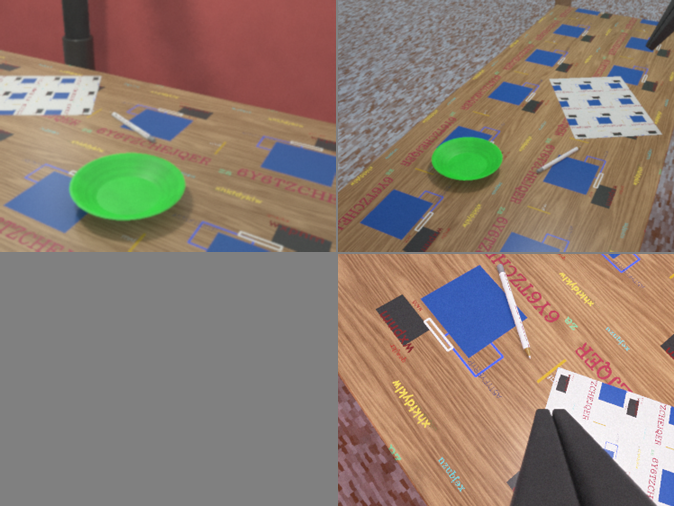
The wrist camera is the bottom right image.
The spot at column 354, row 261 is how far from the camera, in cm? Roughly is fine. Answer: 41 cm.
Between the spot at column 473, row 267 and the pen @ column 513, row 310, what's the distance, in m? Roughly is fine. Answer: 0.09 m.
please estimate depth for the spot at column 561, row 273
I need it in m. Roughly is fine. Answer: 0.42 m.
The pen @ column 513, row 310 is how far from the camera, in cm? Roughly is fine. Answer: 39 cm.
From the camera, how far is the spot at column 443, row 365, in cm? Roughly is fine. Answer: 37 cm.
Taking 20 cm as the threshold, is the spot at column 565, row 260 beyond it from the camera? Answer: Yep.
